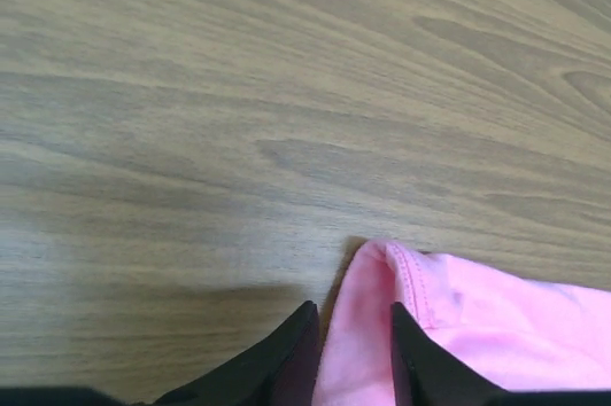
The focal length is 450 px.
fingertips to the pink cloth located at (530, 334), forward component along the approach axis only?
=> 33 mm
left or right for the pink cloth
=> right
